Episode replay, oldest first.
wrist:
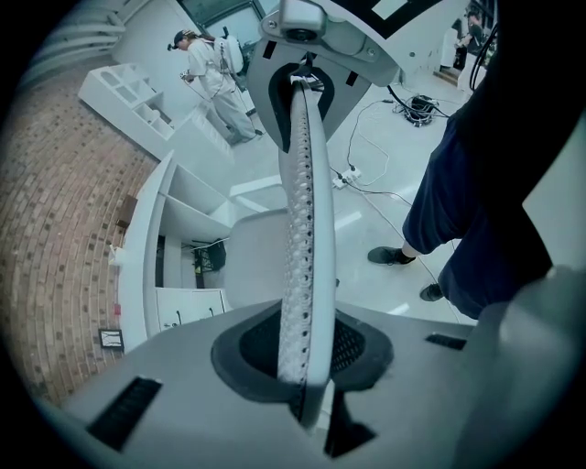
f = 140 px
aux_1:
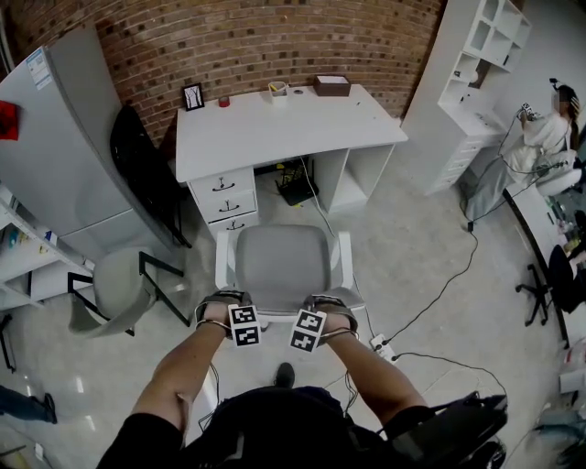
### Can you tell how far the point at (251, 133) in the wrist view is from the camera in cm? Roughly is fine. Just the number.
155

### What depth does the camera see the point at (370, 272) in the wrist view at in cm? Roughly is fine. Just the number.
75

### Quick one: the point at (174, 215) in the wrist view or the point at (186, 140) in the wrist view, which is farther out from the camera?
point at (186, 140) in the wrist view

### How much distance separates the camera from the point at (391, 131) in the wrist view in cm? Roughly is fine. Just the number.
98

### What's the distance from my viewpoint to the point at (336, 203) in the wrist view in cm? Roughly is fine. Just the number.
95

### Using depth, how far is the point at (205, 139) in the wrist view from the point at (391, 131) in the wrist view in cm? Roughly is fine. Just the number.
184

